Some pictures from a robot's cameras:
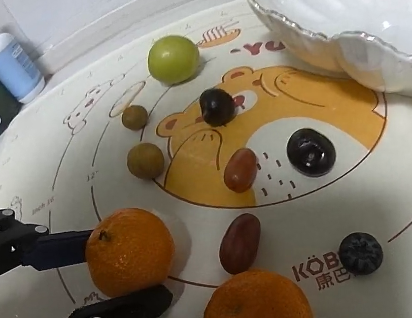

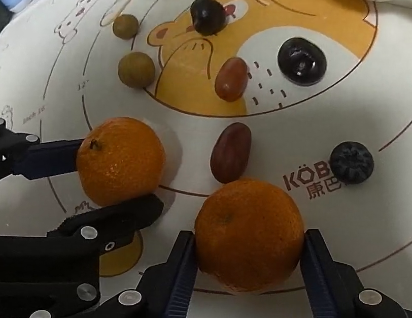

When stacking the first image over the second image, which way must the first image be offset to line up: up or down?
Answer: up
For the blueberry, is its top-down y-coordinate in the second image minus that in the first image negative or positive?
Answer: negative
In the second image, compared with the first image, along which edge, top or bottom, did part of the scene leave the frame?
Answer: top
